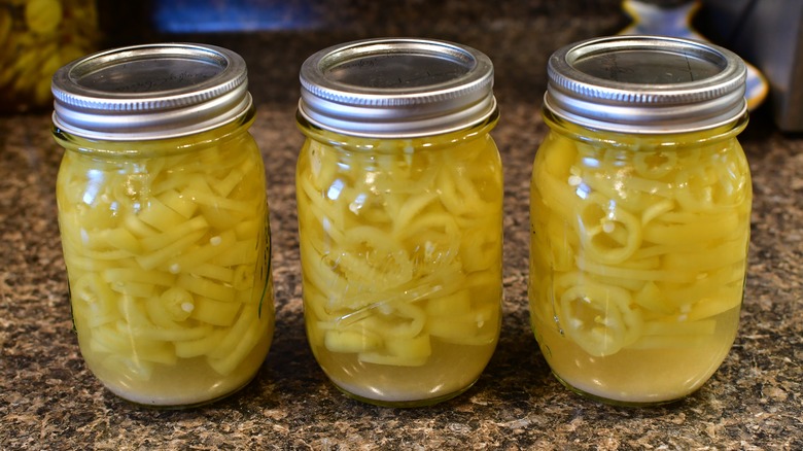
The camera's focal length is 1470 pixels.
The real-world length of the mason jar at (640, 215) comes to approximately 0.134m.
Taking its longest dimension, the silver metal lid at (647, 83) measures about 0.070m.
A grasp on the mason jar at (640, 215) requires a jaw opening of about 0.080m.
